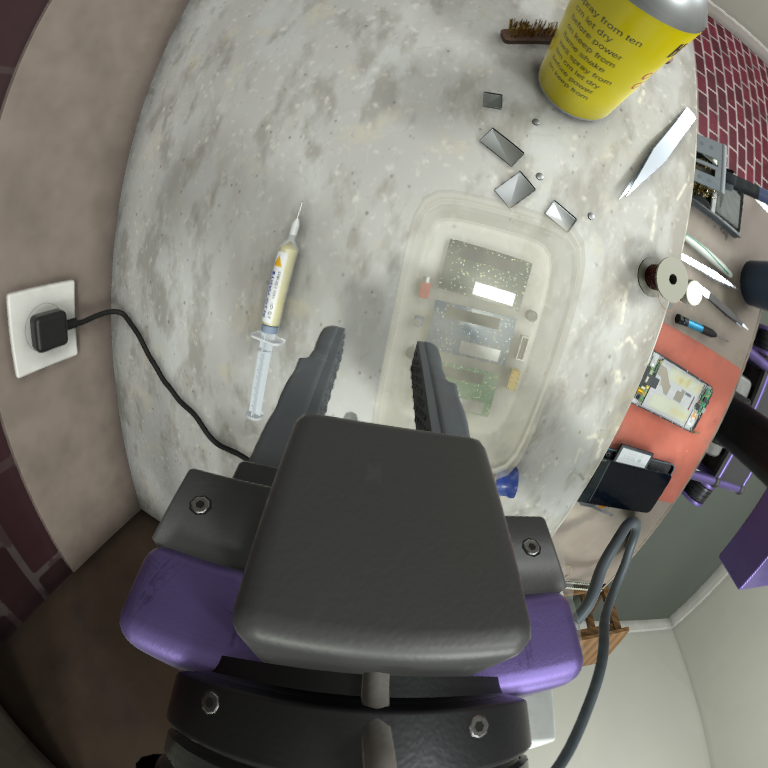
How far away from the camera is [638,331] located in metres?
0.202

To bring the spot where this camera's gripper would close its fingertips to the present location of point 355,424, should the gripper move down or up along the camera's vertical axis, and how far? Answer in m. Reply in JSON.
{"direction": "down", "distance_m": 0.024}

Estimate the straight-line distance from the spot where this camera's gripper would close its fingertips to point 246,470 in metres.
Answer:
0.107

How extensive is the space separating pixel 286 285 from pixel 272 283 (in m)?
0.011

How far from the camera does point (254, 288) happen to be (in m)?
0.252

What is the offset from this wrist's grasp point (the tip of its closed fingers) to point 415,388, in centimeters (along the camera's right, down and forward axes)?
(1.6, 2.0, -2.4)

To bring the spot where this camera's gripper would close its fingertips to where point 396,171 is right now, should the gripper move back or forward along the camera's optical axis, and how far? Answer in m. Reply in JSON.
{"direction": "forward", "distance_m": 0.034}

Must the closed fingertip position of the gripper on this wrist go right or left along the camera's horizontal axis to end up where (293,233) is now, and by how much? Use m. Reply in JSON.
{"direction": "left", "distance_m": 0.064}

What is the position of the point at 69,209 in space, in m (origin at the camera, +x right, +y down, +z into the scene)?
(-0.311, -0.173, 0.185)

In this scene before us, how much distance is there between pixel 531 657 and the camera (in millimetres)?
37

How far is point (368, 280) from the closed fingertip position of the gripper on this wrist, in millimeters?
88

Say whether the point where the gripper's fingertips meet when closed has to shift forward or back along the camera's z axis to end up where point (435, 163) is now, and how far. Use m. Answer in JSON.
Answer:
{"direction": "forward", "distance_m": 0.027}

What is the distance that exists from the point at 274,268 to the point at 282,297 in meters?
0.023

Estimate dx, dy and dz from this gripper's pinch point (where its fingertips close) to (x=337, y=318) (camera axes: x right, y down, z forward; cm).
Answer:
(-3.3, -3.2, 8.0)

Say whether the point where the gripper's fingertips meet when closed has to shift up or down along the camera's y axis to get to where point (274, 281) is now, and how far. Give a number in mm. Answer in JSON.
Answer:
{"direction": "up", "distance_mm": 59}

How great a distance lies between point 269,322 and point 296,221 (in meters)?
0.080

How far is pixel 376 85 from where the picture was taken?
177 millimetres

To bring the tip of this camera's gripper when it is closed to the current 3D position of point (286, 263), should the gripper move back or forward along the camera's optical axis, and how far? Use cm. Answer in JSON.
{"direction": "forward", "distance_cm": 5.8}

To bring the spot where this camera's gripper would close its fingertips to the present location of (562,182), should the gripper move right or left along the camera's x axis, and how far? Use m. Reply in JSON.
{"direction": "right", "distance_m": 0.130}

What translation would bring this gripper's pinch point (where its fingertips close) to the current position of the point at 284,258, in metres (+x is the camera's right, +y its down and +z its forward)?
(-0.070, -0.074, 0.055)
